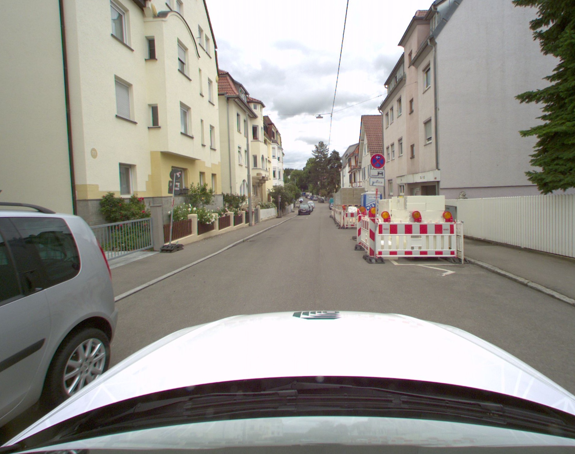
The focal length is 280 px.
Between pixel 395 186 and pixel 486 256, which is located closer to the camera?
pixel 486 256

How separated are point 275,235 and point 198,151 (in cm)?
690

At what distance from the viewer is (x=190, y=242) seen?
12632mm

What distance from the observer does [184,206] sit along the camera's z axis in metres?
14.1

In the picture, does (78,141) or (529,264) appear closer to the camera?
(529,264)

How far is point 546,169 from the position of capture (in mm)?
6392

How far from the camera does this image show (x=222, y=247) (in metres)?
11.4

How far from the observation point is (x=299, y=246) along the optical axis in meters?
10.8

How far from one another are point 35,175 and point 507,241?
635 inches

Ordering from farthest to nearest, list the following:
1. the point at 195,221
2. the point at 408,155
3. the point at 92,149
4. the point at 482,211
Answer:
the point at 408,155
the point at 195,221
the point at 92,149
the point at 482,211

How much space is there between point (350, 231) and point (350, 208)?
3.66m

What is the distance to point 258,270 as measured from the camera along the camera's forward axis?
7318 millimetres

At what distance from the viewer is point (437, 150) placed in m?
13.3

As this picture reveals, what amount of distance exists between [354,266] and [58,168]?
35.0 ft

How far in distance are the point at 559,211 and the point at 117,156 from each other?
14.9 m

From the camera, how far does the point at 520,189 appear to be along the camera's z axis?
1273cm

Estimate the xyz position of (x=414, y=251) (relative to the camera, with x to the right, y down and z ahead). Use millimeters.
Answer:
(3423, 650, 7415)

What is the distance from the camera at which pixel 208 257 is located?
374 inches

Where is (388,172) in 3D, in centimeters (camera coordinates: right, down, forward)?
(868, -459, 2336)

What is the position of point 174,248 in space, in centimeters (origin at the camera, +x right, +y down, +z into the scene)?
(-382, 71, 1030)

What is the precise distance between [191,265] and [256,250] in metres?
2.54

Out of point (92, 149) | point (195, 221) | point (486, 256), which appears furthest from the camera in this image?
point (195, 221)

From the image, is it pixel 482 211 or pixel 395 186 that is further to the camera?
pixel 395 186
